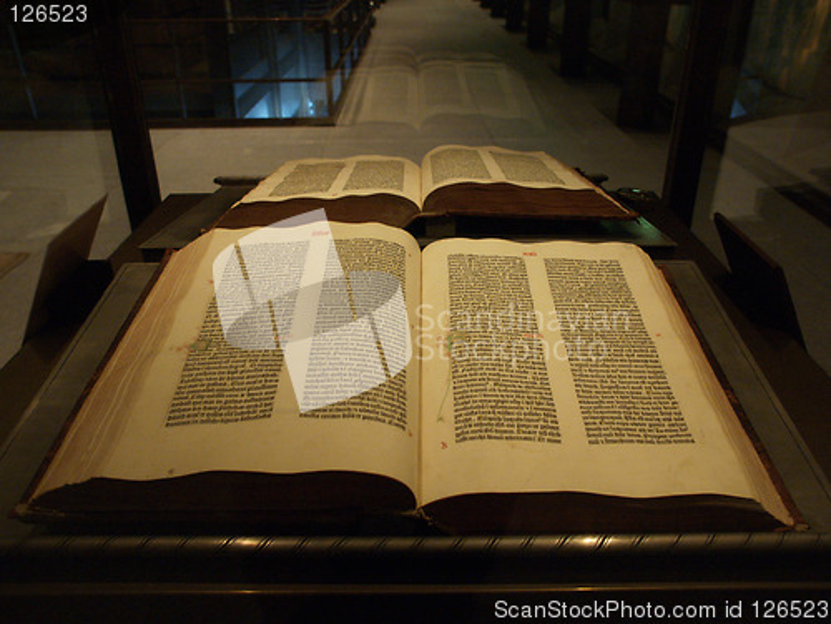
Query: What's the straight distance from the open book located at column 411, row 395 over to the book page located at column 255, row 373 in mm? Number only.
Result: 155
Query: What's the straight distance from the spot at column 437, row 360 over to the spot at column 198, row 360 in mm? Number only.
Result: 243
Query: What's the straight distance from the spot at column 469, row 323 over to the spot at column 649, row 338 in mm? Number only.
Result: 196
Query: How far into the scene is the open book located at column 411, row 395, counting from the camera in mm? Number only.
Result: 761
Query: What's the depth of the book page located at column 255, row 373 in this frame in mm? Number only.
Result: 769
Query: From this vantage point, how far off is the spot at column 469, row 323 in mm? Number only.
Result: 868
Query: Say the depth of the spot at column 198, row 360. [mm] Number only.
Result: 792
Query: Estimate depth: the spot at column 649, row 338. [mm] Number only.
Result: 858
